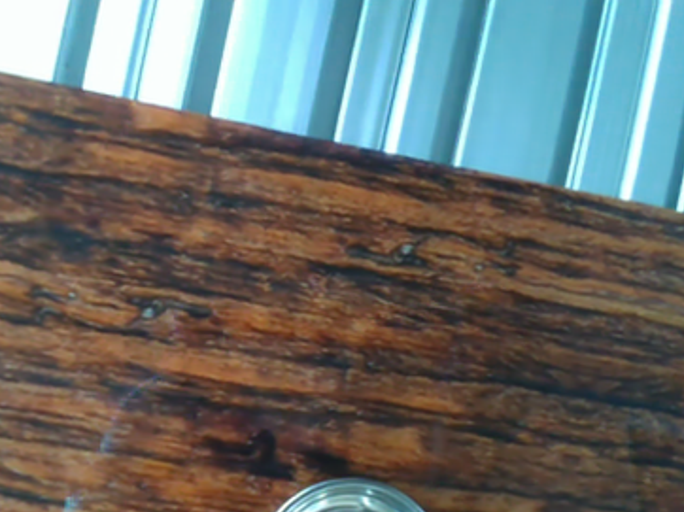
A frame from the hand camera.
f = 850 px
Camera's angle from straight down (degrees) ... 11
